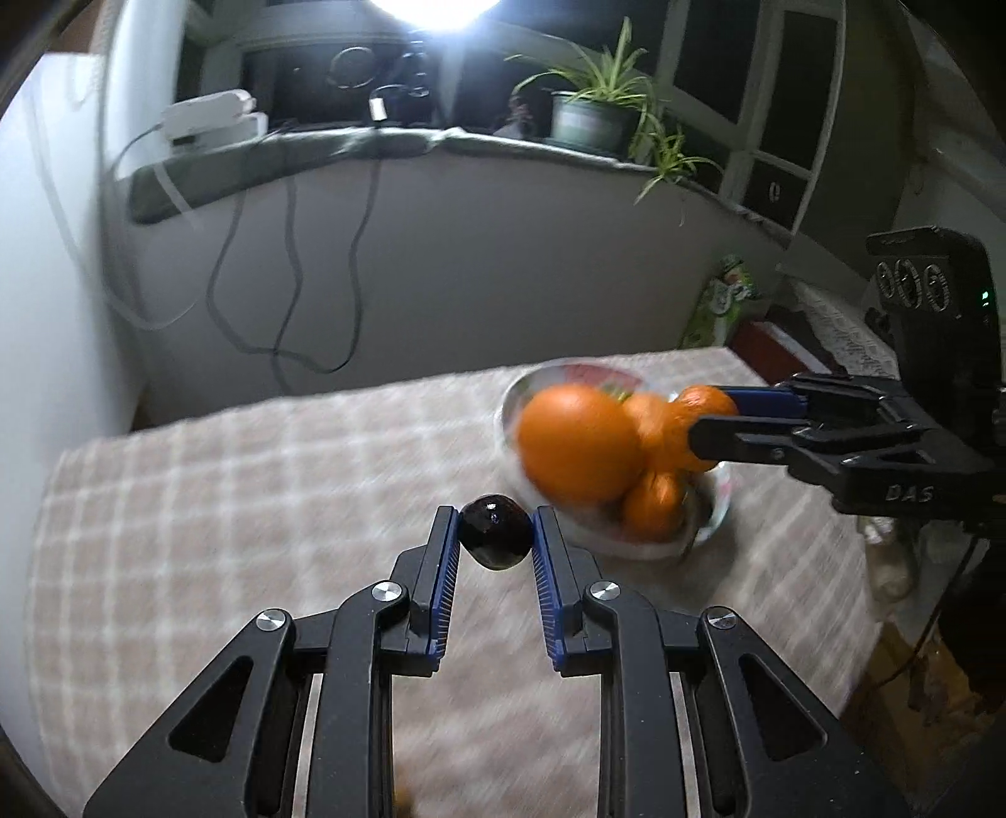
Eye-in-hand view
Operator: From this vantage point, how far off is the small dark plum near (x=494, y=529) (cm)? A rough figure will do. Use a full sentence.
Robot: The small dark plum near (x=494, y=529) has a depth from the camera of 11 centimetres.
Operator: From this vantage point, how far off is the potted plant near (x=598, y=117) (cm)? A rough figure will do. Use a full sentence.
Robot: The potted plant near (x=598, y=117) has a depth from the camera of 50 centimetres.
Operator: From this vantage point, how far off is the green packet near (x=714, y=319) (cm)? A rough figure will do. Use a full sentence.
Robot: The green packet near (x=714, y=319) has a depth from the camera of 85 centimetres.
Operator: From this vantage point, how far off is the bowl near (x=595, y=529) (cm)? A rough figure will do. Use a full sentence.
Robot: The bowl near (x=595, y=529) has a depth from the camera of 21 centimetres.
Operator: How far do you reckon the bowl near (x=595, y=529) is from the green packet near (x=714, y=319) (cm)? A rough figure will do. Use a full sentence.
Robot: The estimated distance from the green packet near (x=714, y=319) to the bowl near (x=595, y=529) is 87 centimetres.
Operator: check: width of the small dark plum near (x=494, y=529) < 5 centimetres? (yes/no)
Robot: yes
